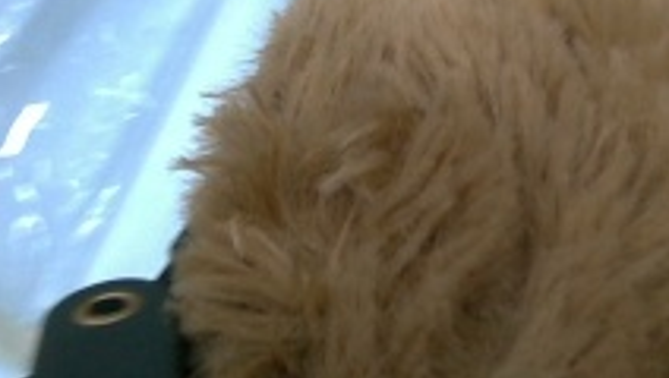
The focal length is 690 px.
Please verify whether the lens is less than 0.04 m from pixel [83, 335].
no
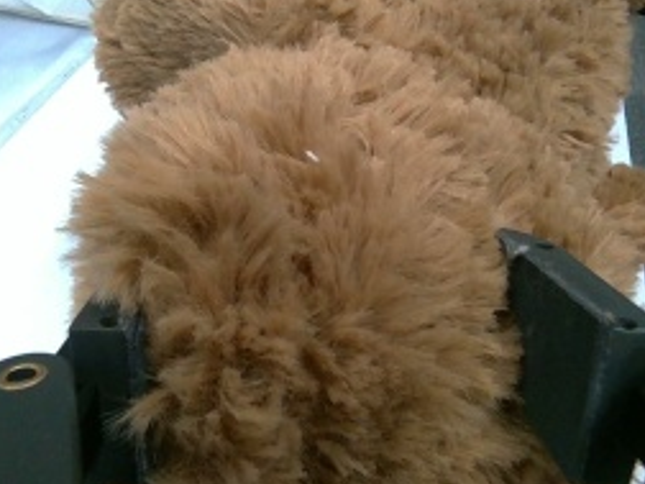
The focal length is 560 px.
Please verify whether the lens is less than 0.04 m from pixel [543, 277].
no
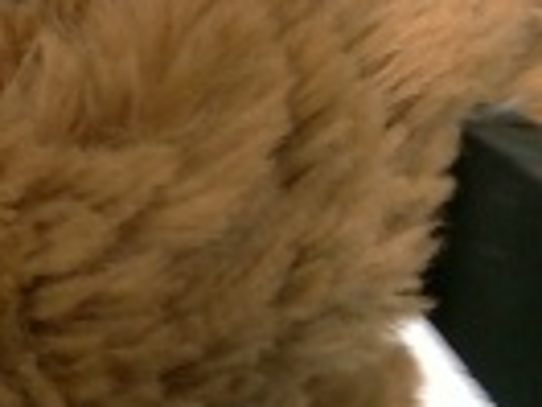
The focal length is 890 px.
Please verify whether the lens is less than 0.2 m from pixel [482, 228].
yes
